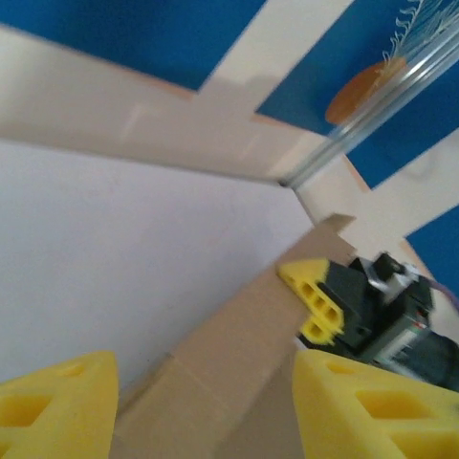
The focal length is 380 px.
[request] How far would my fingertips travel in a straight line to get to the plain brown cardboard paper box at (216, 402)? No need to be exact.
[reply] 11 centimeters
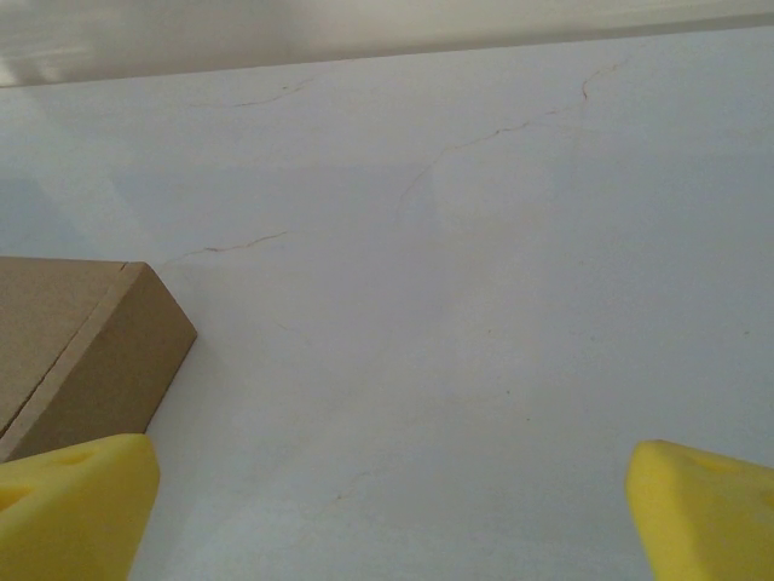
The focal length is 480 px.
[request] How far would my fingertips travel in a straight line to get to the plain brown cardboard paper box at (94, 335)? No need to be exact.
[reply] 14 centimeters
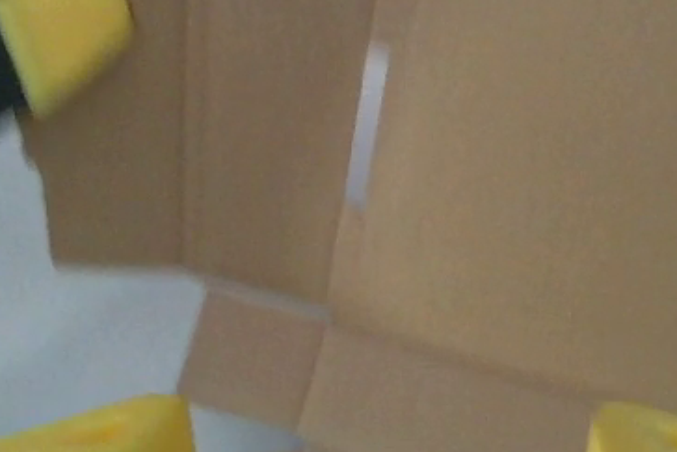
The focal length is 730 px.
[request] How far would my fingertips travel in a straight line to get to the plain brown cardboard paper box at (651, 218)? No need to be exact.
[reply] 14 centimeters
